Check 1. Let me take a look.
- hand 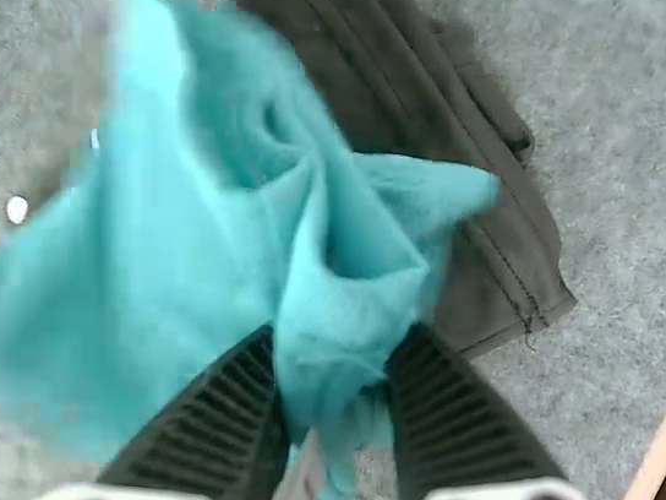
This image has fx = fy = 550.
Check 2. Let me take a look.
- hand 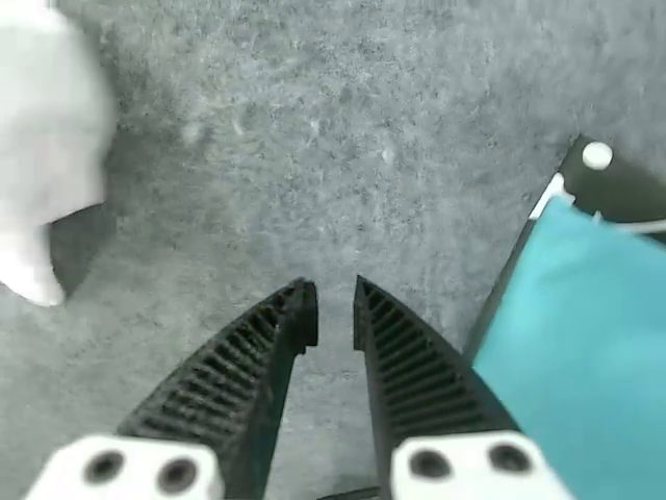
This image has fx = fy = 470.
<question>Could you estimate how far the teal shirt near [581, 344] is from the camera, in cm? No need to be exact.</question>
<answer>About 20 cm.</answer>
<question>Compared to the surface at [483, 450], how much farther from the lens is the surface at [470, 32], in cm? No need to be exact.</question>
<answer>Roughly 14 cm farther from the camera.</answer>
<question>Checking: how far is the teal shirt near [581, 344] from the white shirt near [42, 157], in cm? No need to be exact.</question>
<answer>Somewhere around 22 cm.</answer>
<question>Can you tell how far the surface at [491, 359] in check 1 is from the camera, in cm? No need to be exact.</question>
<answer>Estimated at 21 cm.</answer>
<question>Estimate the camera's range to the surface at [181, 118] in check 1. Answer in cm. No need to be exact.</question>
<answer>Somewhere near 14 cm.</answer>
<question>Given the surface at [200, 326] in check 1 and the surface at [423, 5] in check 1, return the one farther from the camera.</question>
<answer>The surface at [423, 5] in check 1 is the farther one.</answer>
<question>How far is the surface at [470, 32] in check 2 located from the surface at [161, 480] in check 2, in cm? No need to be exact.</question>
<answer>~21 cm</answer>
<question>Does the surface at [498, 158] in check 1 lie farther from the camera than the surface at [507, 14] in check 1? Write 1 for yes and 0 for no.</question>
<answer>0</answer>
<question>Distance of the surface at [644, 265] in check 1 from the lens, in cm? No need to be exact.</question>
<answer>20 cm from the camera.</answer>
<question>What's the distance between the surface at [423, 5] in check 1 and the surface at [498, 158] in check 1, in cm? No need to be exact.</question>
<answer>Approximately 7 cm.</answer>
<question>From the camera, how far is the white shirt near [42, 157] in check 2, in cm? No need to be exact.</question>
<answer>About 17 cm from the camera.</answer>
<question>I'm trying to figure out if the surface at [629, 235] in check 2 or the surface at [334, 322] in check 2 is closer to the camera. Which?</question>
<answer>It looks like the surface at [629, 235] in check 2 is nearer.</answer>
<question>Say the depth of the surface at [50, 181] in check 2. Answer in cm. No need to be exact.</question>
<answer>Its depth is about 18 cm.</answer>
